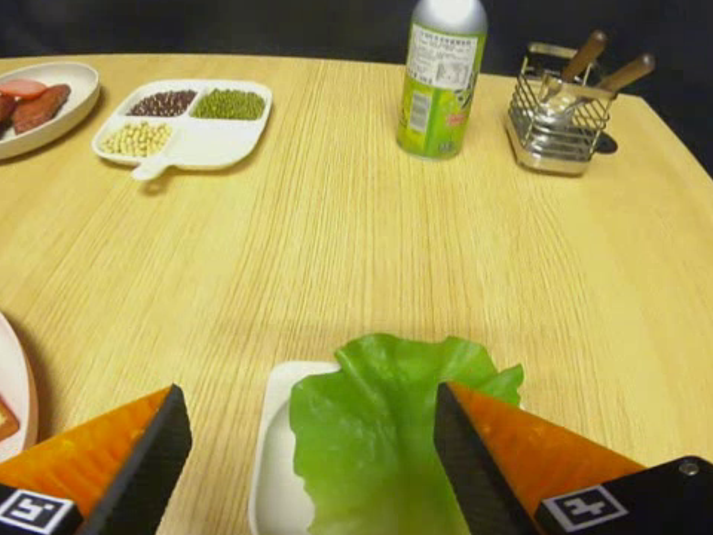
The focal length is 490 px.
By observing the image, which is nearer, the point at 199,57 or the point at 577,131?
the point at 577,131

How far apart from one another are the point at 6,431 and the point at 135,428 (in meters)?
0.16

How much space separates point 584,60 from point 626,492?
347 mm

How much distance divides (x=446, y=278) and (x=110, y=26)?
749 millimetres

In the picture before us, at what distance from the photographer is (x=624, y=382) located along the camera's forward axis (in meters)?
0.27

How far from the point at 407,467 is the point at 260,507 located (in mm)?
72

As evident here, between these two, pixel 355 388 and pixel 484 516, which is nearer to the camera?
pixel 484 516

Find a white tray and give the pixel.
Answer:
(277, 489)

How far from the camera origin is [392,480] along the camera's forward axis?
0.685 feet

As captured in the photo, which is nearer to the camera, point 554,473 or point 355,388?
point 554,473

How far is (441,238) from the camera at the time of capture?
0.35 meters

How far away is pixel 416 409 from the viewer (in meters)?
0.24

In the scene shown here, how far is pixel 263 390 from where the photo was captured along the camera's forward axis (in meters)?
0.26

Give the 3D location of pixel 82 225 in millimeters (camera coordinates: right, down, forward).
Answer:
(-213, -32, 337)

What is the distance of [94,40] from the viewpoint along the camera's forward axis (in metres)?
0.69

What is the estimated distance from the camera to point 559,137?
1.286ft

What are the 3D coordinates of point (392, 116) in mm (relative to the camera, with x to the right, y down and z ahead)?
(38, -171, 463)

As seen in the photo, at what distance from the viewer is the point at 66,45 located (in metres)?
0.71
